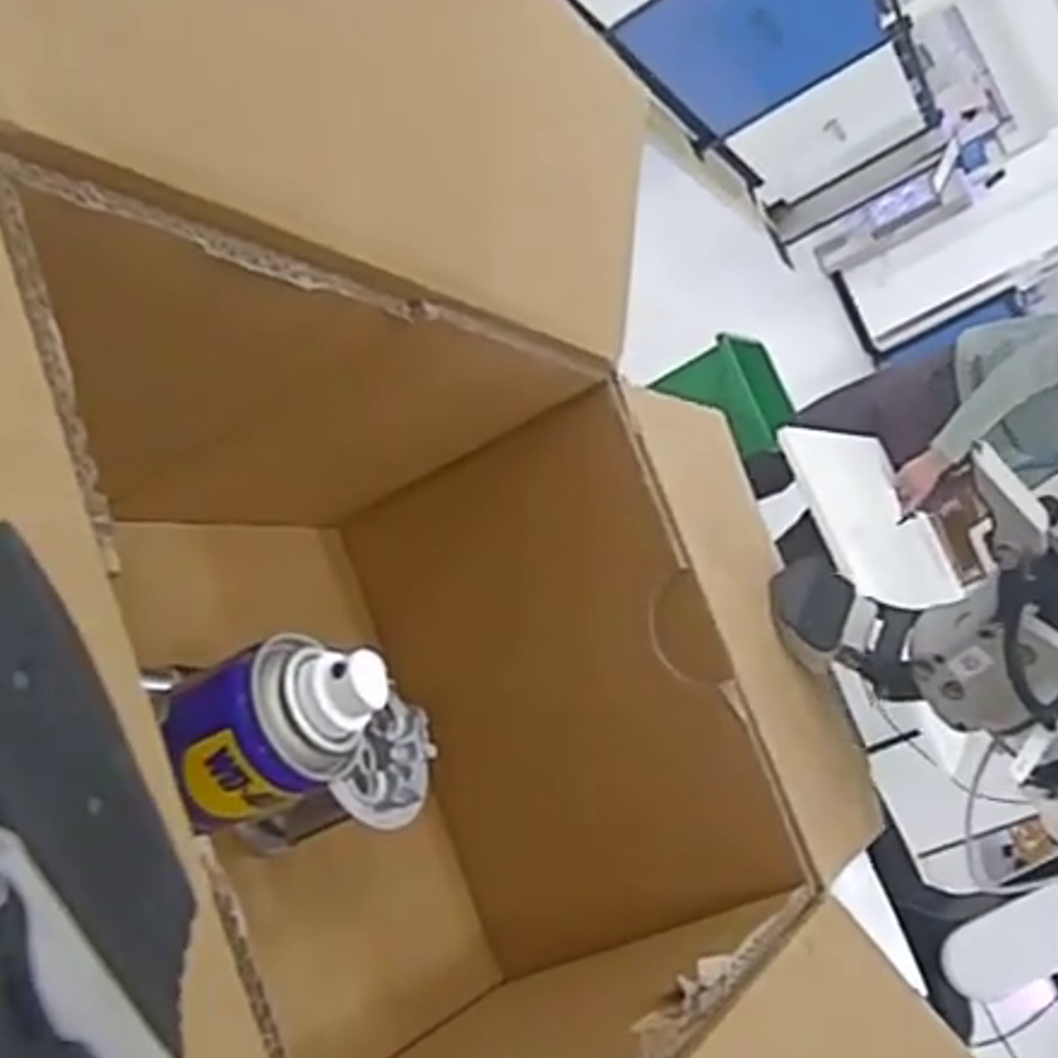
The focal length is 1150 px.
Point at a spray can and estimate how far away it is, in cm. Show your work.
Position in the image: (270, 717)
Endpoints: (242, 651), (314, 792)
Span in the image = sqrt((314 - 242)^2 + (792 - 651)^2) = 158 px
Actual span ≈ 4.4 cm
Distance = focal length * actual span / span in the image = 1150 * 4.4 / 158 = 32.0 cm
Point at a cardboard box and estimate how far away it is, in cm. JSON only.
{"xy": [270, 294], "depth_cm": 30.2}
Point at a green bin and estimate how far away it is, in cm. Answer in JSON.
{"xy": [741, 366], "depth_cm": 236.8}
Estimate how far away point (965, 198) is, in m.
6.044
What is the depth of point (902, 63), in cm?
501.6
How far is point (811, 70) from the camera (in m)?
4.785
